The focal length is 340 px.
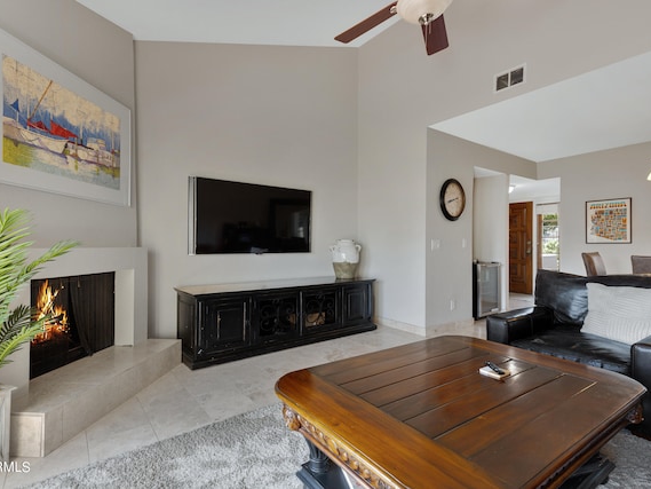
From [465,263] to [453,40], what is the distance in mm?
2562

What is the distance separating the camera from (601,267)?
13.9 ft

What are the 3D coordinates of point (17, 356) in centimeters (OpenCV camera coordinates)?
(-172, 63, 187)

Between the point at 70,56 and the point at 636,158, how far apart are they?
21.4ft

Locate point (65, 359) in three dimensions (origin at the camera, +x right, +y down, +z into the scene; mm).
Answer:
(-1863, 820, 2409)

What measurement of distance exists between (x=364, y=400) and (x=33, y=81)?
285 centimetres

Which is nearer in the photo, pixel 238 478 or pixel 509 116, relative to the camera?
pixel 238 478

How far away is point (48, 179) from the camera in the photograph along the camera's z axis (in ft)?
7.65

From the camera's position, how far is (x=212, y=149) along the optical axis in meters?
3.62

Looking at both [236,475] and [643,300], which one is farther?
[643,300]

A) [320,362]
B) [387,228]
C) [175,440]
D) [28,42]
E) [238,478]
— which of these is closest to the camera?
[238,478]

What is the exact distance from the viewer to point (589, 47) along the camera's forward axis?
2.73m

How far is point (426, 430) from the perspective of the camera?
119 centimetres

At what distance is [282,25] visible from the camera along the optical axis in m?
3.70

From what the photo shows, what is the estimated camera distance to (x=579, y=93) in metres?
3.13

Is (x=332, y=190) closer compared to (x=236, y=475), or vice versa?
(x=236, y=475)

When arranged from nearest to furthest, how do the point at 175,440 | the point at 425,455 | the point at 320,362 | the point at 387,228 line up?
the point at 425,455
the point at 175,440
the point at 320,362
the point at 387,228

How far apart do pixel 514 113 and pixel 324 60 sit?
240cm

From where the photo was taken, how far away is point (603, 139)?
4.54 m

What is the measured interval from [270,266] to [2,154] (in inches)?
100

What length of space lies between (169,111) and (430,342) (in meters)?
3.19

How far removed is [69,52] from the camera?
258 centimetres

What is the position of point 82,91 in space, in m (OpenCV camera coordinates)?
(-1.89, -1.19, 2.62)
